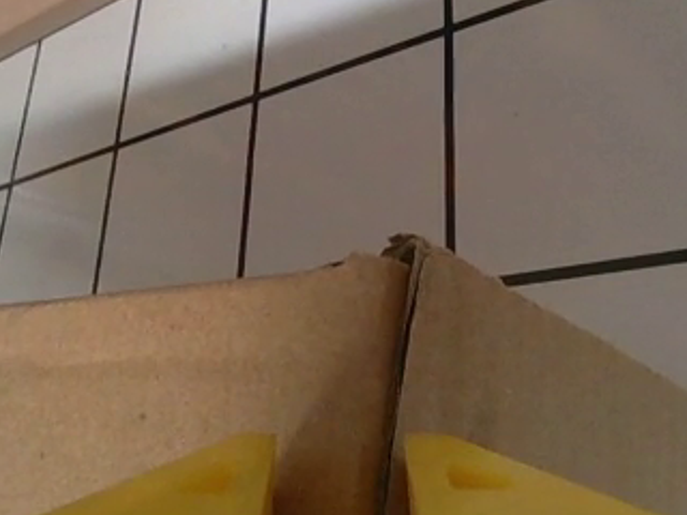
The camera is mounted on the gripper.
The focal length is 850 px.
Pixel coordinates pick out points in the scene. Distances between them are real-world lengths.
[INFO] dist pixel (x=172, y=217) to pixel (x=630, y=134): 211 mm
[INFO] pixel (x=7, y=280) distance to camera: 464 mm
[INFO] pixel (x=630, y=134) camera depth: 258 mm
[INFO] pixel (x=451, y=104) depth value: 304 mm
[INFO] pixel (x=531, y=370) / pixel (x=451, y=104) distance: 197 mm
